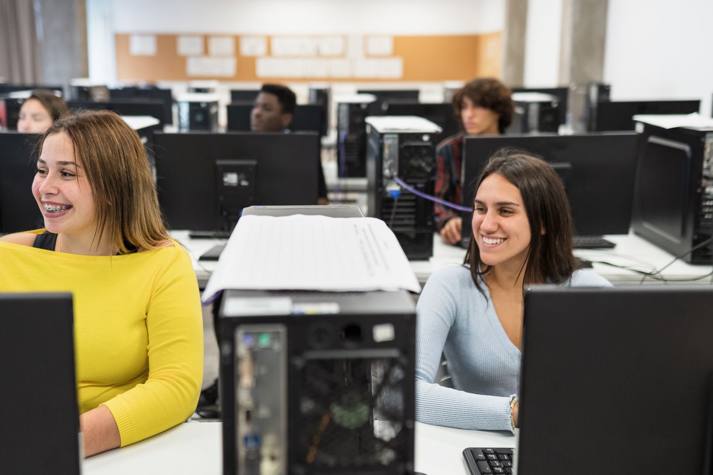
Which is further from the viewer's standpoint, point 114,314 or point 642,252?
point 642,252

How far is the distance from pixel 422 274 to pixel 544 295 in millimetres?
1850

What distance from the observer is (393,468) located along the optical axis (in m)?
0.69

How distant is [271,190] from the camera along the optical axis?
8.88 ft

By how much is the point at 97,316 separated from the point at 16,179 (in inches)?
52.5

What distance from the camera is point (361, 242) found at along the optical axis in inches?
33.0

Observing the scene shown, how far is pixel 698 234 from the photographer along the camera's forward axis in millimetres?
2605

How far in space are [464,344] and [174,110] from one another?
612 centimetres

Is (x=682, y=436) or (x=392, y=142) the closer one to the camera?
(x=682, y=436)

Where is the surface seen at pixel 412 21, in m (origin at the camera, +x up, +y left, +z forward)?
(3.72, -0.95, 13.09)

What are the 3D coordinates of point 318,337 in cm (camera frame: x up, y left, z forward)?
(-9, 3, 65)

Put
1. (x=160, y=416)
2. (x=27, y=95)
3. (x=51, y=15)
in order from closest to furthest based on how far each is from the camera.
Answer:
(x=160, y=416)
(x=27, y=95)
(x=51, y=15)

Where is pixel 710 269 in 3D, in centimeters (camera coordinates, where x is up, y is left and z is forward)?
(-11, -120, 259)

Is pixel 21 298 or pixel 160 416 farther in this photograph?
pixel 160 416

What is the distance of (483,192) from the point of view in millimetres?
1762

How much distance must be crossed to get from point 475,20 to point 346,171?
9322mm

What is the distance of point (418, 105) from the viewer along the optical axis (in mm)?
4690

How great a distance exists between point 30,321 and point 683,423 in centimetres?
64

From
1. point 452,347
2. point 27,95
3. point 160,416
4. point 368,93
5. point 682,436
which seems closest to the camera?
point 682,436

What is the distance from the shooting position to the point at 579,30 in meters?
7.92

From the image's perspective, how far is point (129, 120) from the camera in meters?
2.75

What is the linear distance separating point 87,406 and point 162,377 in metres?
0.18

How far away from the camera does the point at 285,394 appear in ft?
2.15
